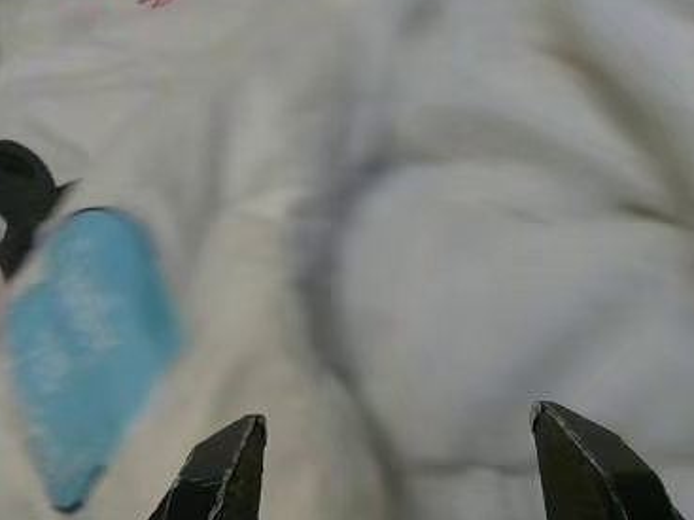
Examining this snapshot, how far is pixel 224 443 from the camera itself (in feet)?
0.333

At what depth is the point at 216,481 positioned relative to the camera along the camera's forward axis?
9.0 cm

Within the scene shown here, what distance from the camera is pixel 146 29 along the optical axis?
539mm

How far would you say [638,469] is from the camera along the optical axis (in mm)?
89

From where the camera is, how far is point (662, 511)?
8.3 centimetres

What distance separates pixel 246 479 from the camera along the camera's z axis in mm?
99

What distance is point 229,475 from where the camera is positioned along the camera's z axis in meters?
0.092

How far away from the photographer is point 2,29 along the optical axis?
0.604 meters

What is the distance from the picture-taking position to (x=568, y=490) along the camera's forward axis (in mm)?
99
